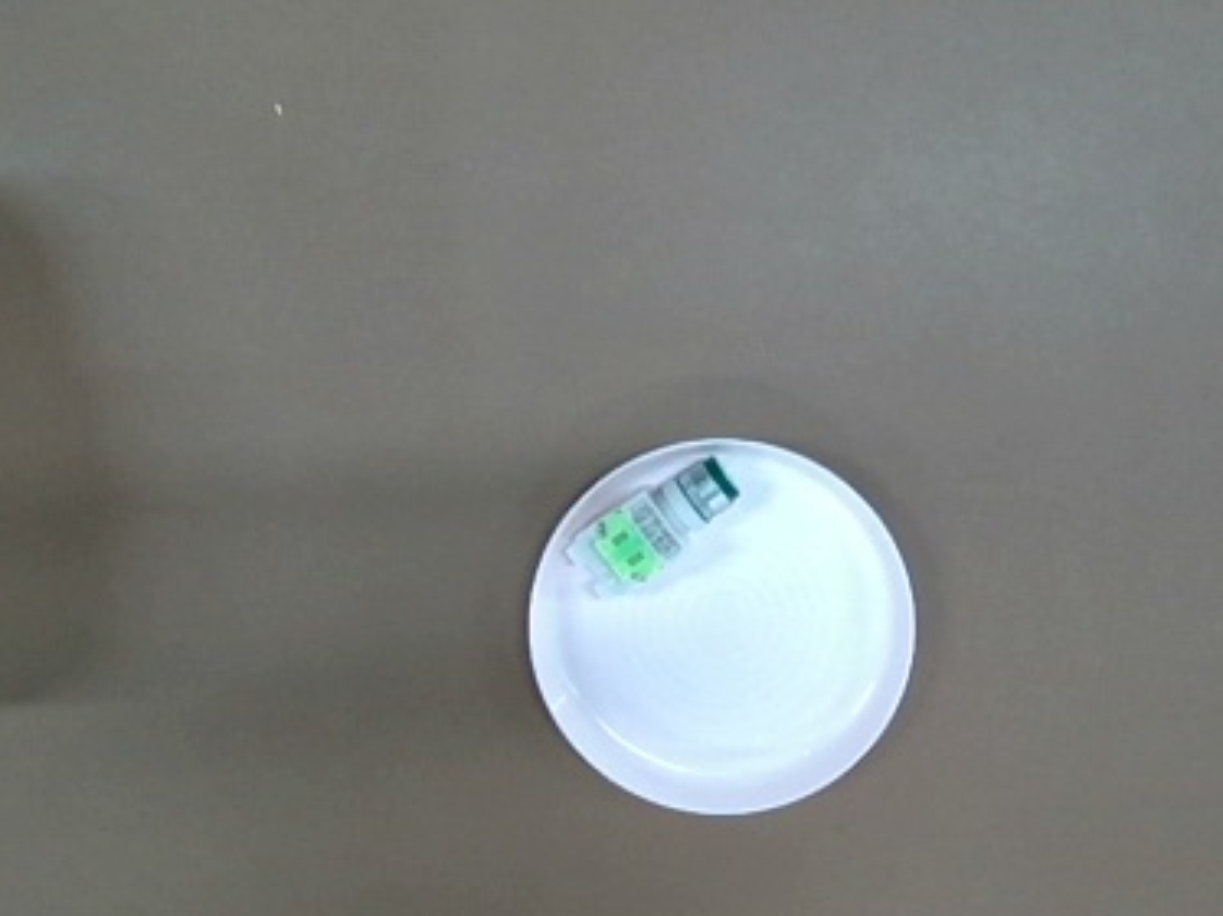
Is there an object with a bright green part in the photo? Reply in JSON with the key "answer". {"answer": "yes"}
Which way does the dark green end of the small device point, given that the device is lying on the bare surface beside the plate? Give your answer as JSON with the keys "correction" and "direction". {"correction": "The device is lying on the plate, not on the bare surface beside it.", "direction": "toward the upper right"}
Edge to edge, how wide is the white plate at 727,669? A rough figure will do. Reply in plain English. About 19 cm.
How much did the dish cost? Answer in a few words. Can't tell from the photo.
